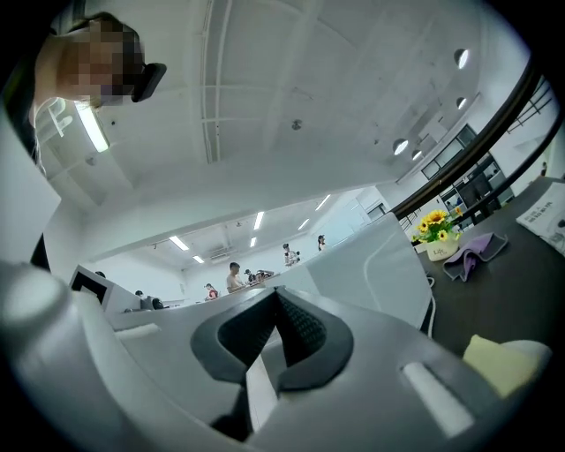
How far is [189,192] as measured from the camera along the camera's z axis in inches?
79.80

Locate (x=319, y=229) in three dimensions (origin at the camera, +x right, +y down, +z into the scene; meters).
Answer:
(1.935, 0.314, 6.265)

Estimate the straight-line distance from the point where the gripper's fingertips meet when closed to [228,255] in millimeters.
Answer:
6342

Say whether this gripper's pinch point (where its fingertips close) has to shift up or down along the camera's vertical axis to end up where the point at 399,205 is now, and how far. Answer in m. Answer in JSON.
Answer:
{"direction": "up", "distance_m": 0.155}

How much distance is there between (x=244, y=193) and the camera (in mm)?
2284

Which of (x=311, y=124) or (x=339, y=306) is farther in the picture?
(x=311, y=124)

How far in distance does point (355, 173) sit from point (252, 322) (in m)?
4.309

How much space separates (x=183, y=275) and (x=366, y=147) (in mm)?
8726

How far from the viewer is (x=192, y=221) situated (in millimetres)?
1859

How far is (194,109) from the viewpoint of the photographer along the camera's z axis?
55.63 inches

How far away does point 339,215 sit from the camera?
5.655 meters

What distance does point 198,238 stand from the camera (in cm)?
403.1

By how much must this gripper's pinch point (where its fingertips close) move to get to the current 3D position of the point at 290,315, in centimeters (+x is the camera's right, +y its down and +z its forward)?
(1.5, 1.1, -2.5)

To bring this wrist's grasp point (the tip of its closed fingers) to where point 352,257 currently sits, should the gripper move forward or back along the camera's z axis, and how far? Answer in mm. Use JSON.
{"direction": "forward", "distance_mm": 68}

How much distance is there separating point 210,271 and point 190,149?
5.177m

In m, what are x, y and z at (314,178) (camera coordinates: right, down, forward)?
(0.810, -1.014, 2.884)

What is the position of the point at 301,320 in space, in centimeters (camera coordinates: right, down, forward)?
(1.4, 6.0, 7.1)

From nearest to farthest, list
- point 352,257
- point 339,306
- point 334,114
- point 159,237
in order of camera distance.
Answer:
point 339,306
point 352,257
point 159,237
point 334,114

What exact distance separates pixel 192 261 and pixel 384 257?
656.9 cm

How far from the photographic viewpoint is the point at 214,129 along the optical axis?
1.822m

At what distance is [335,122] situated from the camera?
254.5 cm

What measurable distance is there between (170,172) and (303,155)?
292.3cm

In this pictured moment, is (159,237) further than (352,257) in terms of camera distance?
Yes

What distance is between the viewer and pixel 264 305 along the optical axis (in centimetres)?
8.7

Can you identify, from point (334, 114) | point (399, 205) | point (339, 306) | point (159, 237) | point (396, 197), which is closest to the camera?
point (339, 306)

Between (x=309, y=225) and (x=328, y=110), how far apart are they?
474.6cm

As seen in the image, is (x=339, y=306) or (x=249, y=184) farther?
(x=249, y=184)
